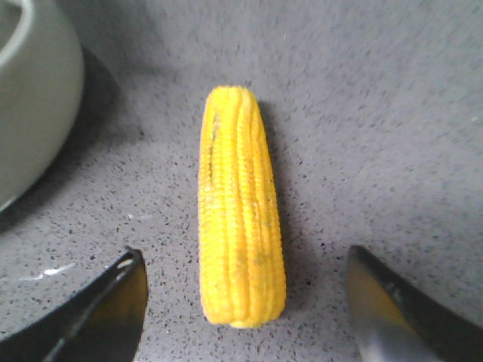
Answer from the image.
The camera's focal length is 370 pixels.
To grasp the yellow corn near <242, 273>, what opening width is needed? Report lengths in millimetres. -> My estimate is 47 mm.
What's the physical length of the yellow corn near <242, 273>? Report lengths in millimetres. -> 153 mm or so.
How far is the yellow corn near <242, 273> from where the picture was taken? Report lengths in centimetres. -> I'd say 19.6 cm.
